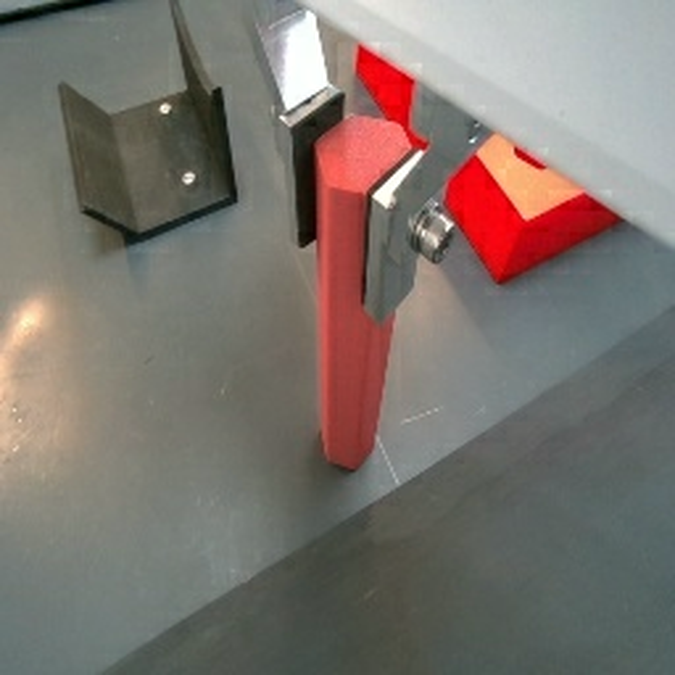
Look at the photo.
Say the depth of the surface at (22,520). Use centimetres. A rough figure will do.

I'd say 22 cm.

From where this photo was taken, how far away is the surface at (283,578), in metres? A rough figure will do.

Approximately 0.20 m.

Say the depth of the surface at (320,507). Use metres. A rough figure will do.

The depth is 0.23 m.

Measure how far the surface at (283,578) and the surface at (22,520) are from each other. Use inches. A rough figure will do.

That's roughly 6 in.

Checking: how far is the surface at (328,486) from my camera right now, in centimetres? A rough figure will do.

24 cm.

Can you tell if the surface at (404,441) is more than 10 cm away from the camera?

yes

